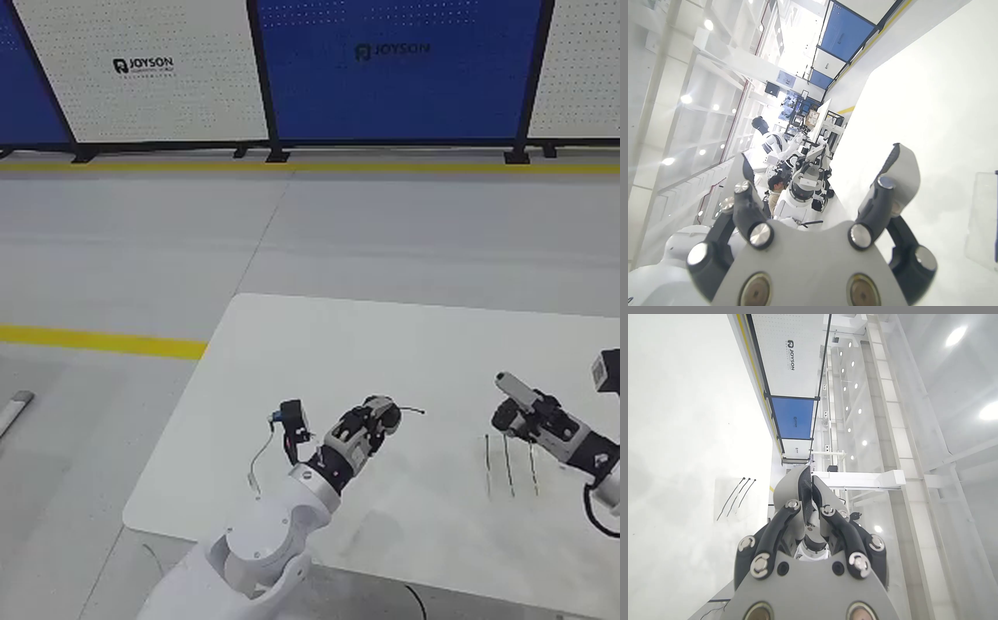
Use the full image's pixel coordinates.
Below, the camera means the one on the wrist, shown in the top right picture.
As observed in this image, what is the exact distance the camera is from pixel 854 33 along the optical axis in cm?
252.2

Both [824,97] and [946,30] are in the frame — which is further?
[824,97]

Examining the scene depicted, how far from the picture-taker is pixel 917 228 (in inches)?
8.74

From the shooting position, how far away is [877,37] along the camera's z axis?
7.362ft

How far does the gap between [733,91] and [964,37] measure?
264.11 inches

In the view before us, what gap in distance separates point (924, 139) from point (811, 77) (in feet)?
16.19

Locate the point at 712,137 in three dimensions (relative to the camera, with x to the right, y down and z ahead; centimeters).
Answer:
(-404.3, -36.6, 501.7)

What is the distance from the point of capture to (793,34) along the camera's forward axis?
5309mm

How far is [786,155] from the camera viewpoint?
171.1 centimetres

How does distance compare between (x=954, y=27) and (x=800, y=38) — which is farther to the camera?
(x=800, y=38)

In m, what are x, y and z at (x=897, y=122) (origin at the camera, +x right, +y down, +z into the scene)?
(0.222, -0.065, 0.354)

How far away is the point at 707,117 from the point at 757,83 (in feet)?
8.17

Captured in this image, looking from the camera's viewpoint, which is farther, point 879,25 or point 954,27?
point 879,25

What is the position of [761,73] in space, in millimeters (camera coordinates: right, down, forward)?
(-1943, -2650, 4688)

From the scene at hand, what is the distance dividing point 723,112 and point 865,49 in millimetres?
5261

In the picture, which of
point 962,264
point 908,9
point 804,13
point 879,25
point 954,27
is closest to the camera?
point 962,264

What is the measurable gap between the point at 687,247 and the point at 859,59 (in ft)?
11.09

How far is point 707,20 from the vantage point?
152.53 inches

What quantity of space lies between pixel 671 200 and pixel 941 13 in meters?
6.62

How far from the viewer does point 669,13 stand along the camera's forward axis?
3.03 m

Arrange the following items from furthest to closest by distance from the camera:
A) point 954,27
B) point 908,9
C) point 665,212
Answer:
point 665,212
point 908,9
point 954,27

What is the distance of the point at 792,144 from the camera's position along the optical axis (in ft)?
5.39

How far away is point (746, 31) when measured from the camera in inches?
201.65
